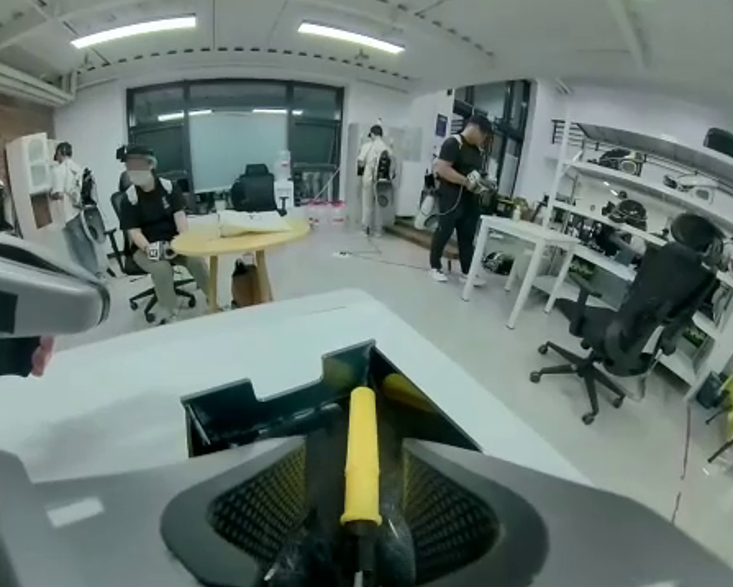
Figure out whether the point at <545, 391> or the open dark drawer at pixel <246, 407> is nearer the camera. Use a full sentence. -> Comparing the open dark drawer at pixel <246, 407> and the point at <545, 391>, the smaller distance from the camera belongs to the open dark drawer at pixel <246, 407>.
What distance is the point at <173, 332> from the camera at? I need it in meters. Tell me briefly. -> The point at <173, 332> sits 0.25 meters from the camera.
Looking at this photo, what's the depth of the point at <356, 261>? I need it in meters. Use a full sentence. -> From the look of it, the point at <356, 261> is 2.93 meters from the camera.
